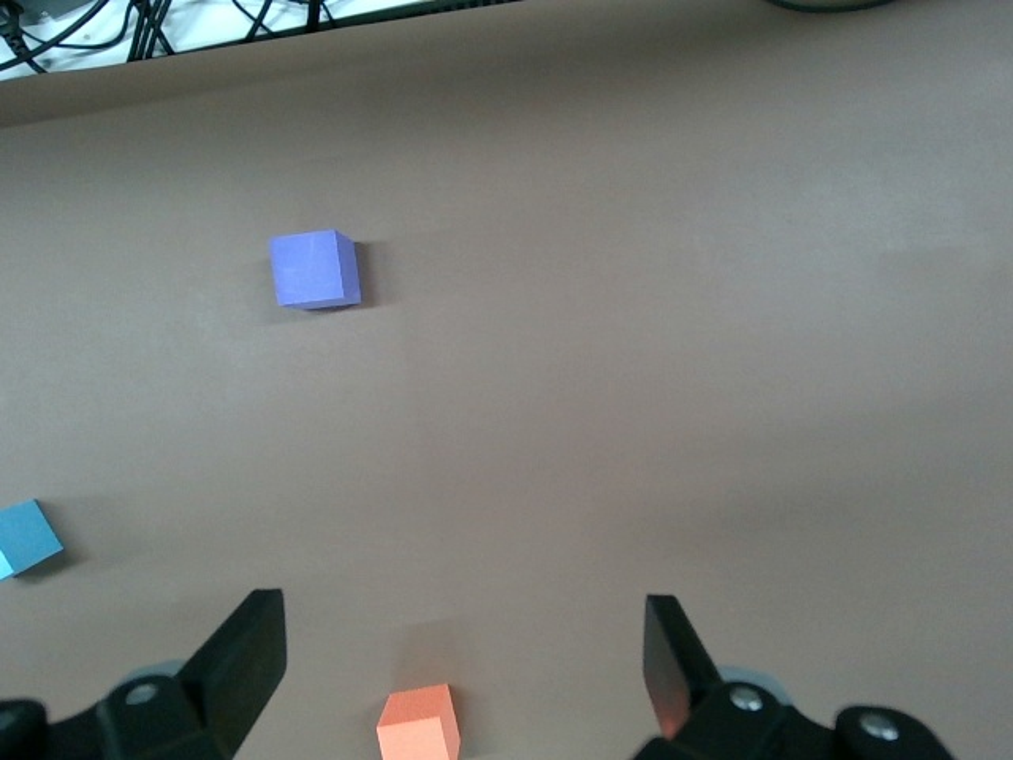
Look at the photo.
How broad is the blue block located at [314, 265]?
It measures about 2.8 inches.
